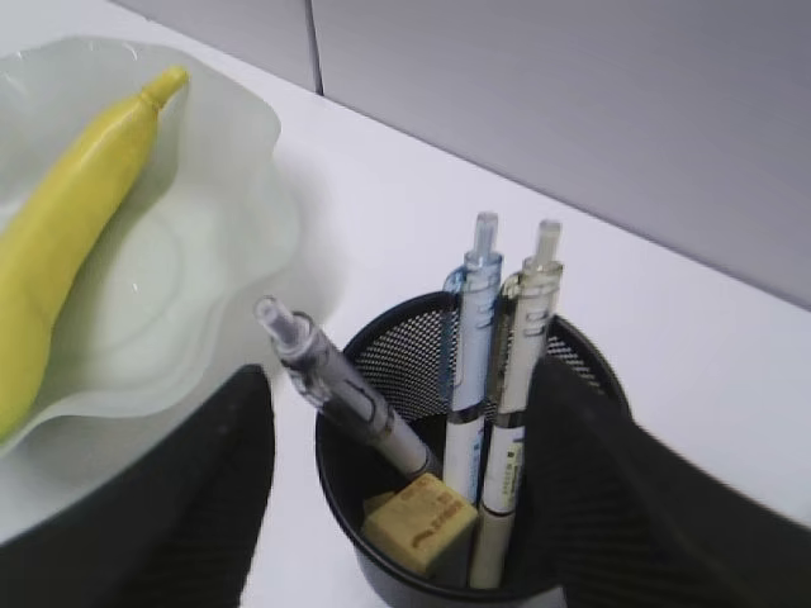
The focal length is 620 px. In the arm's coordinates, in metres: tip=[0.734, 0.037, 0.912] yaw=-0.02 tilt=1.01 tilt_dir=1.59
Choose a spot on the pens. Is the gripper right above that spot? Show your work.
Pens: pixel (474, 361)
Going straight down, the gripper lands at: (412, 494)
Error right in the picture ≈ 0.017 m
Error up in the picture ≈ 0.023 m
Picture right, in the arm's axes = (cos(yaw), sin(yaw)) = (cos(-0.02), sin(-0.02)) = (1.000, -0.020)
Picture up, in the arm's axes = (-sin(yaw), cos(yaw)) = (0.020, 1.000)
Move = error right × picture right + error up × picture up = 0.017 × (1.000, -0.020) + 0.023 × (0.020, 1.000) = (0.017, 0.023) m
New position = tip + move = (0.734, 0.037) + (0.017, 0.023) = (0.751, 0.060) m
Distance to move = √(0.017² + 0.023²) = 0.029 m
Lined up (within 0.02 m)? 0.029 ≥ 0.02, so no
